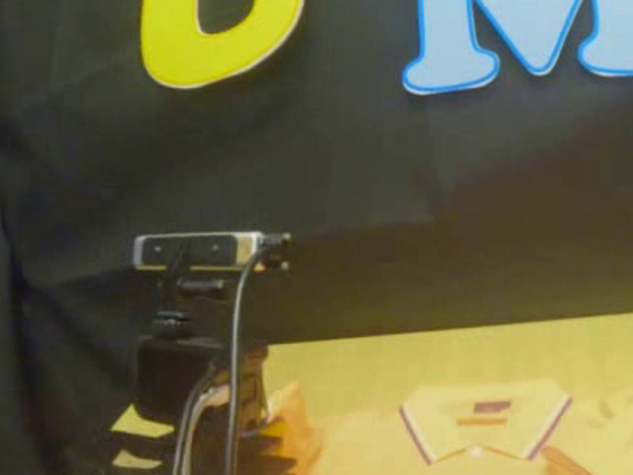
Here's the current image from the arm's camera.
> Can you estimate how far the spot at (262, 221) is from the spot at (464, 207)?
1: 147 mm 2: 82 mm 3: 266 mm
3
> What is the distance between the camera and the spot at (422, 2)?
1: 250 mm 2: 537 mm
2
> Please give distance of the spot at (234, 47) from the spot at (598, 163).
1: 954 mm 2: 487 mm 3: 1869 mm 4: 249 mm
2
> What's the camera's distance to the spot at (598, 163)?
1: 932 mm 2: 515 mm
2
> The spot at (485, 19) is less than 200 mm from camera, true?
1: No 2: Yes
1
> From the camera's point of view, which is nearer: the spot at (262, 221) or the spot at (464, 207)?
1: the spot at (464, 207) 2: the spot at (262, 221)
1
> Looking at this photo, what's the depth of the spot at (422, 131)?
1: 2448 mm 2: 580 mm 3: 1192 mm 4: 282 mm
2
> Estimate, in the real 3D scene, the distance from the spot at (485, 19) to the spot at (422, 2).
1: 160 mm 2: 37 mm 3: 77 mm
3
